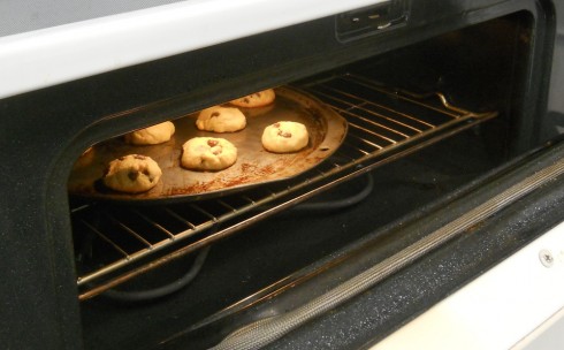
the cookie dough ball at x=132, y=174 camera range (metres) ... 1.25
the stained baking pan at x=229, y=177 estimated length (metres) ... 0.33
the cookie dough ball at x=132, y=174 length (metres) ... 0.06
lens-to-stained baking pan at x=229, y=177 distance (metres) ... 1.30
